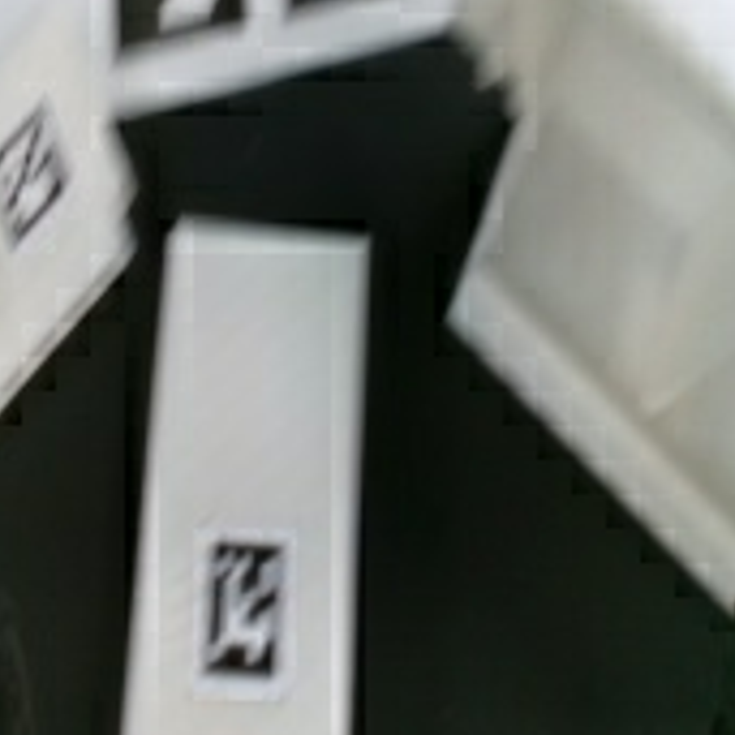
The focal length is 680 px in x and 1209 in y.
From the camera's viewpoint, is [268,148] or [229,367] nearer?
[229,367]

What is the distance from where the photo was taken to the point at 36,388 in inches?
8.72

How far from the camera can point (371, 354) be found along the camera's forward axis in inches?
9.08

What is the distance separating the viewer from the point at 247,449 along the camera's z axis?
192 millimetres

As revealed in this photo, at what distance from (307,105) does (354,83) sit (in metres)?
0.018

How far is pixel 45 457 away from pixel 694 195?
22.7cm

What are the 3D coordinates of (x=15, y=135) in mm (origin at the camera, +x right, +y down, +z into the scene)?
(-123, -46, 231)

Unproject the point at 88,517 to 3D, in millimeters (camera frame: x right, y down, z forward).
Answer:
(-90, 27, 216)

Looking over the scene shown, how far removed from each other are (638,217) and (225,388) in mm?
149

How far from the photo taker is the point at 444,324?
0.767ft

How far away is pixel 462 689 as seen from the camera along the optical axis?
0.216m

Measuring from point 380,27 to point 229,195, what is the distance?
66 mm

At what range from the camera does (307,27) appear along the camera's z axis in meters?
0.248

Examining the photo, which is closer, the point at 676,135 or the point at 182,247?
the point at 182,247

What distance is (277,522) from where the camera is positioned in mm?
189

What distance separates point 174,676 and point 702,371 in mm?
180

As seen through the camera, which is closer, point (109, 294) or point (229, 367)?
point (229, 367)

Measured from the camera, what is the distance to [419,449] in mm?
227

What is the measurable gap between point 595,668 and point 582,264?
3.01 inches

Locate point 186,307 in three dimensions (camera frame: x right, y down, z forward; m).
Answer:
(-0.053, -0.010, 0.198)

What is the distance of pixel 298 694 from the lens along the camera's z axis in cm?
18.2
